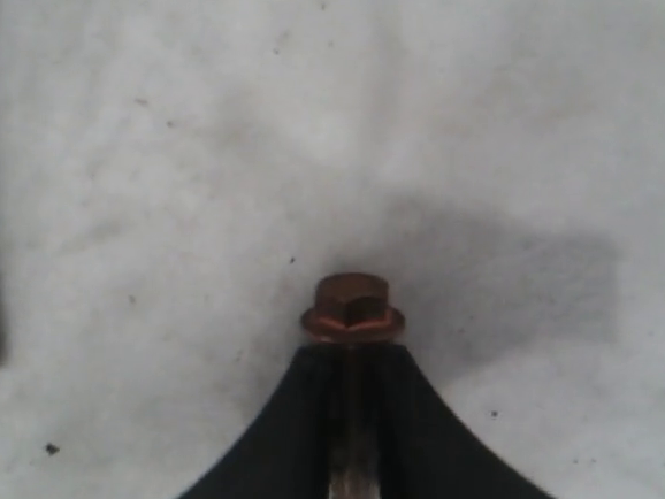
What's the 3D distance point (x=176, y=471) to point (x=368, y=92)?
Just about 8.6 cm.
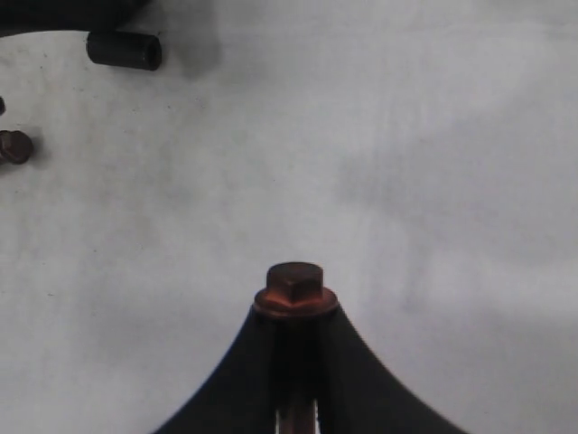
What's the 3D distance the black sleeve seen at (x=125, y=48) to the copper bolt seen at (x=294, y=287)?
Just about 17.9 cm.
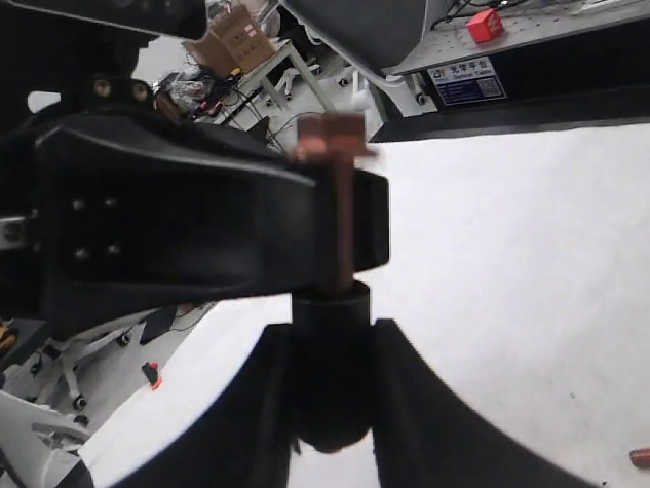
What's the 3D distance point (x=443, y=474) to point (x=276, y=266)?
Just about 5.1 cm.
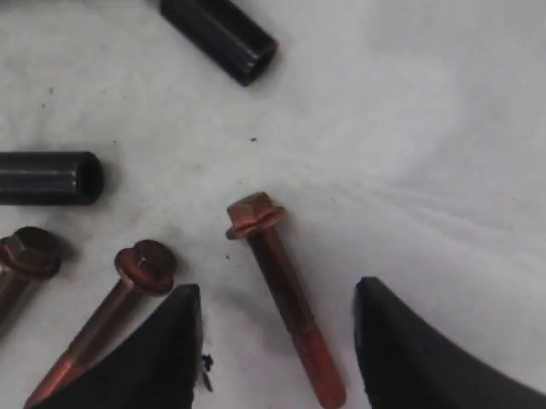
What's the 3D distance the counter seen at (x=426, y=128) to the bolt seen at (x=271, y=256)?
Just about 6.2 cm.
